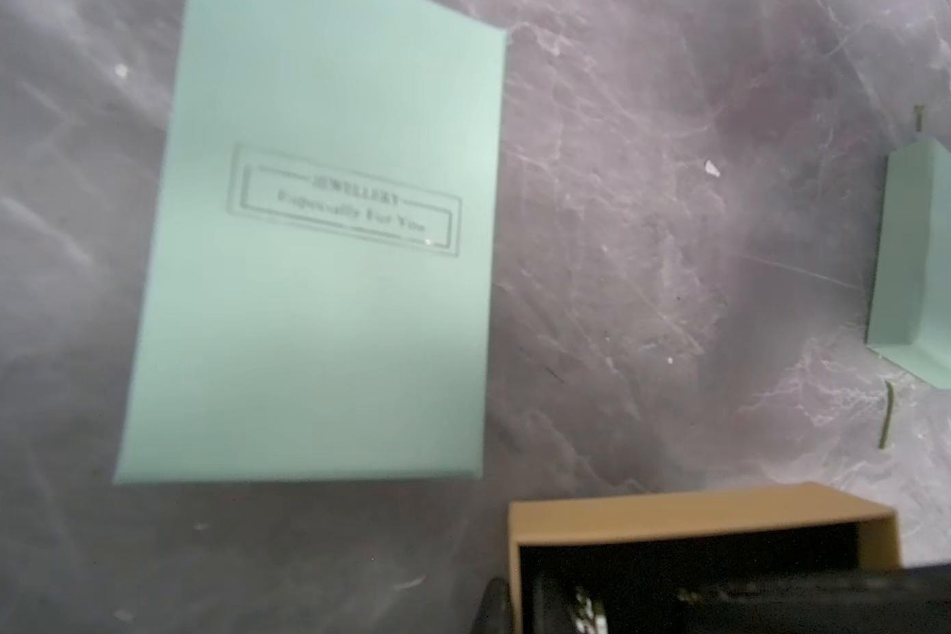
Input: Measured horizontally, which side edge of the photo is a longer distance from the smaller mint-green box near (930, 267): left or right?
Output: left
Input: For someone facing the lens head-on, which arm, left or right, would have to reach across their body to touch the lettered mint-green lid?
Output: left
